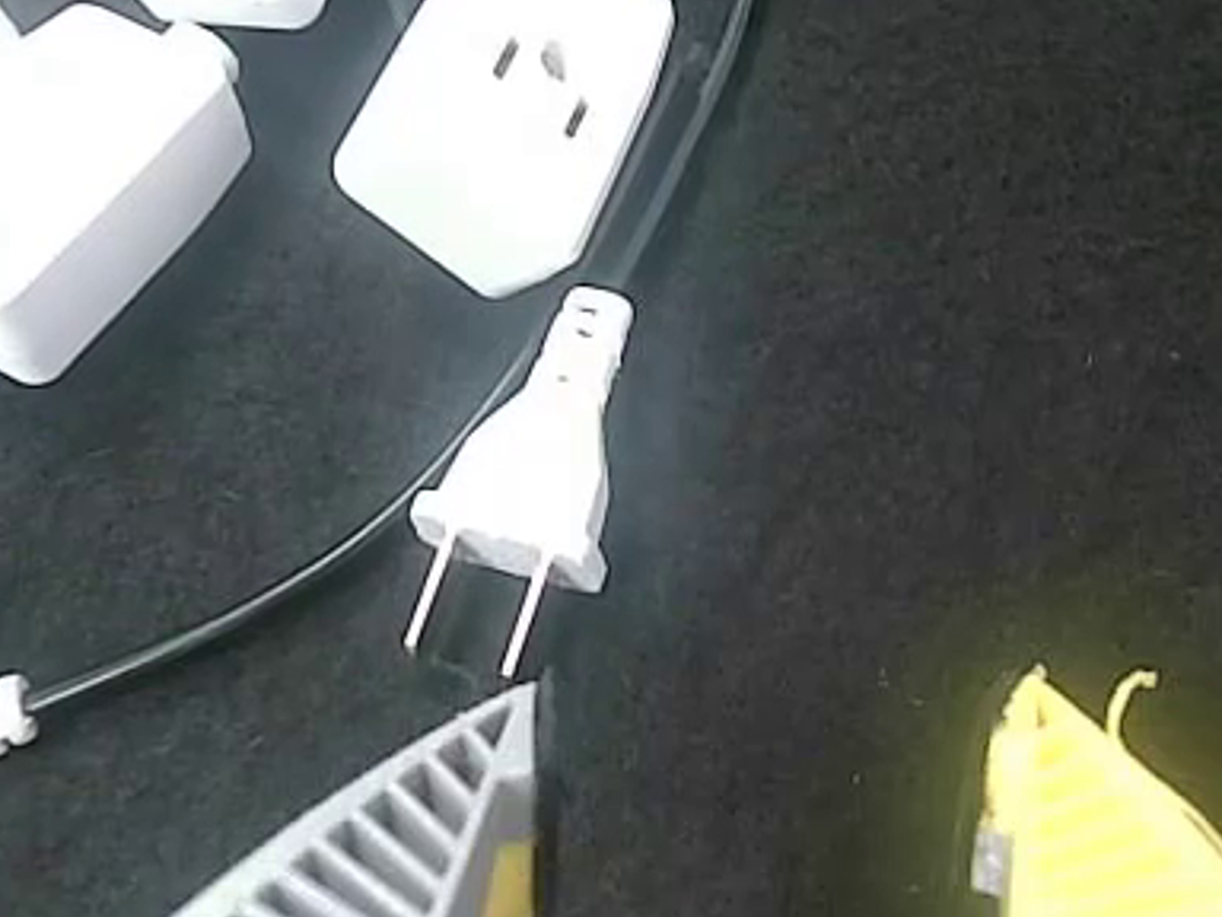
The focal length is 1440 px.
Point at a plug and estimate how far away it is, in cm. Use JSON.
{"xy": [520, 501], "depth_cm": 17.6}
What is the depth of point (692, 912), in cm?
16.8
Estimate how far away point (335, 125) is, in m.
0.214
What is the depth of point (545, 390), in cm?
18.4
